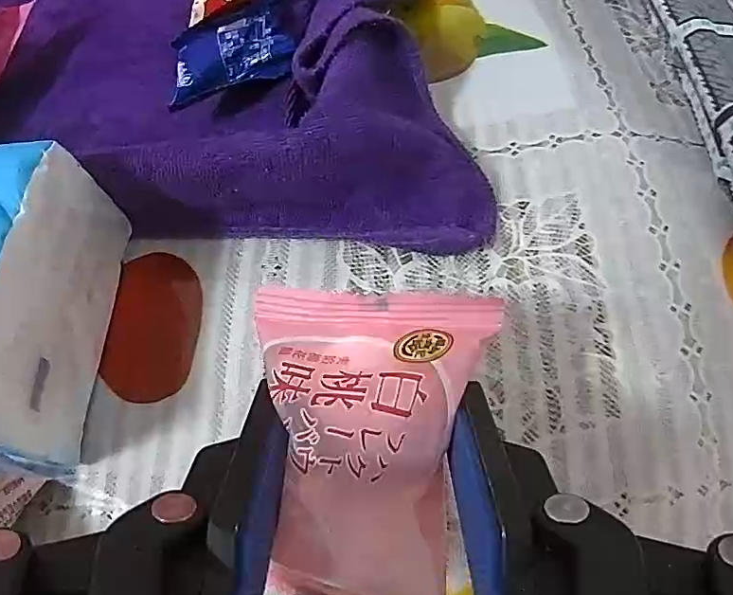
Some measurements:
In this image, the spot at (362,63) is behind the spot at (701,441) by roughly 3.6cm.
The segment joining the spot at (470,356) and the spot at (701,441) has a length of 8.1cm.
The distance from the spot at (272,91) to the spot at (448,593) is 17.8cm.
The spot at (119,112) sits 22.3cm from the camera.
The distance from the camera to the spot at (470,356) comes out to 11.1cm.
